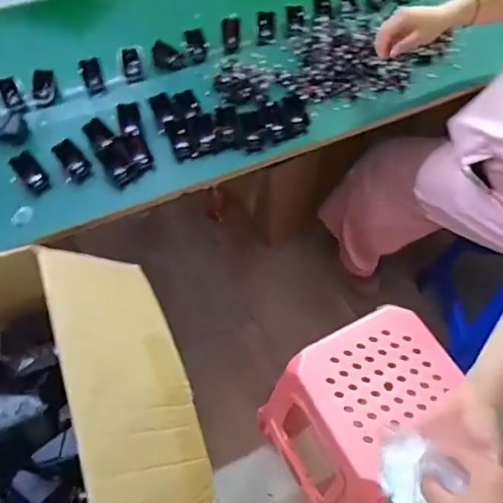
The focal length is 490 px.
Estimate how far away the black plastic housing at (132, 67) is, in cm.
102.3
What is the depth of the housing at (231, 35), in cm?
108.4
